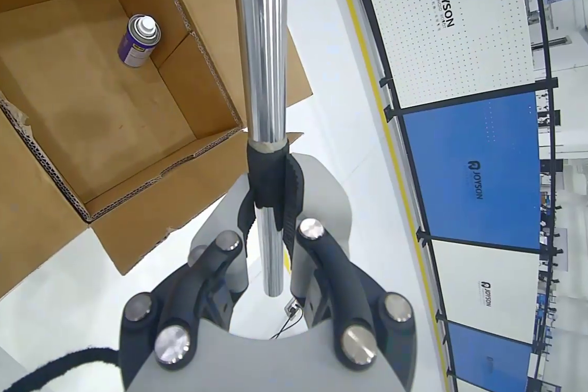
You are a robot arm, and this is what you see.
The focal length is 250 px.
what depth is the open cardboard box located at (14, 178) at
219 millimetres

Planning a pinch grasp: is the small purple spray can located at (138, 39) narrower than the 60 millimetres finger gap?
Yes

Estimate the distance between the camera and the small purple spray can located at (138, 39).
346 millimetres

